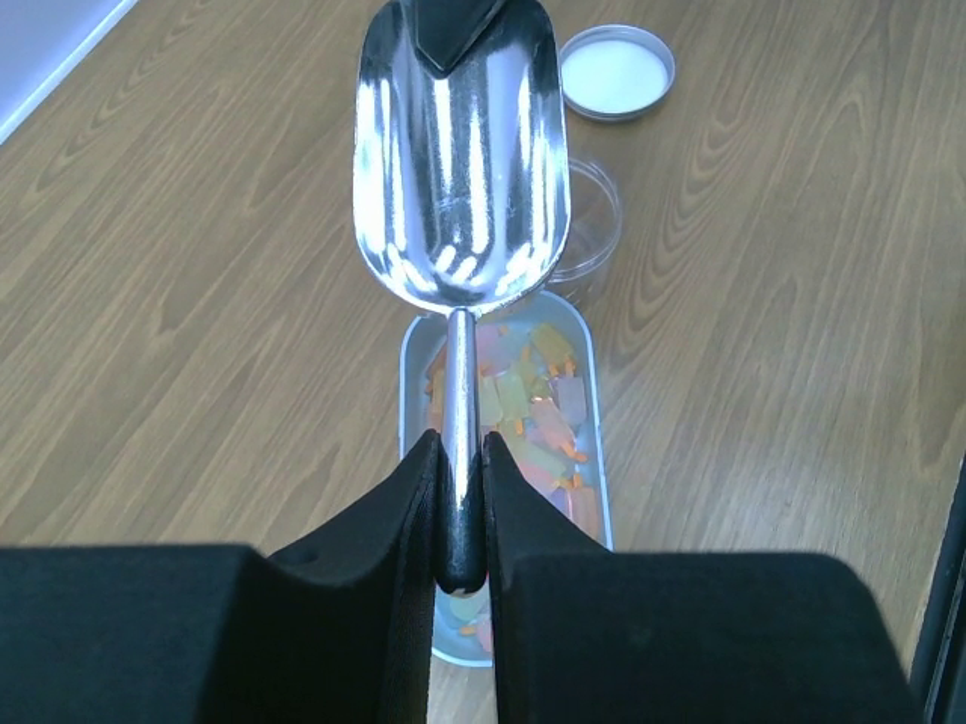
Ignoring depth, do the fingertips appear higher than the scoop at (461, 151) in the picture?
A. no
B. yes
A.
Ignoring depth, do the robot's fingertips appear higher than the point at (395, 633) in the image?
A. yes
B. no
A.
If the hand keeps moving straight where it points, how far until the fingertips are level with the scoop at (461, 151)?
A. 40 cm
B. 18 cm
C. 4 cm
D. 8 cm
D.
